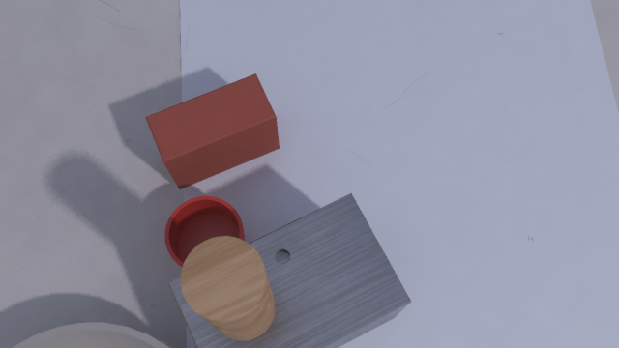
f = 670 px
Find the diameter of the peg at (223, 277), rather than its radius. 0.024 m
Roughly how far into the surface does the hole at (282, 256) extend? 0.005 m
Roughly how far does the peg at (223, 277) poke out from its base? 0.066 m
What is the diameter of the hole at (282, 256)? 0.006 m
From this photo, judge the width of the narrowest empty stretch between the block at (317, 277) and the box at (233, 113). 0.049 m
